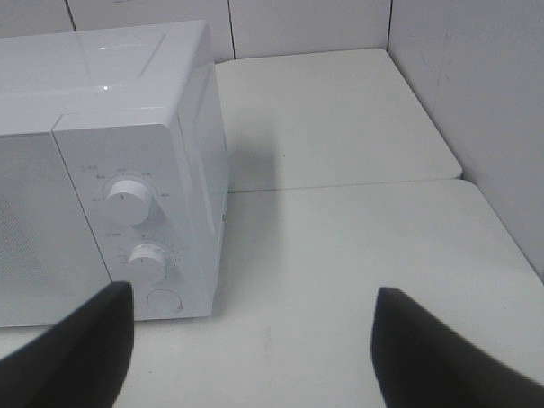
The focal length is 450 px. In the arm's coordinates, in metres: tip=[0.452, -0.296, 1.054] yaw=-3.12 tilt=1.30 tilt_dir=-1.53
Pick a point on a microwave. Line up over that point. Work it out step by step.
Microwave: at (94, 180)
Where the gripper would land: below the image
Offset right in the image ≈ -0.138 m
Offset up in the image ≈ 0.238 m
Image right, in the arm's axes = (cos(yaw), sin(yaw)) = (cos(-3.12), sin(-3.12)) = (-1.000, -0.022)
Image up, in the arm's axes = (-sin(yaw), cos(yaw)) = (0.022, -1.000)
Move = offset right * image right + offset up * image up = -0.138 * (-1.000, -0.022) + 0.238 * (0.022, -1.000) = (0.143, -0.235) m
Goal = tip + move = (0.452, -0.296) + (0.143, -0.235) = (0.595, -0.531) m
Distance to move = sqrt(0.143^2 + (-0.235)^2) = 0.275 m
Lined up before moving (within 0.02 m)? 0.275 >= 0.02, so no
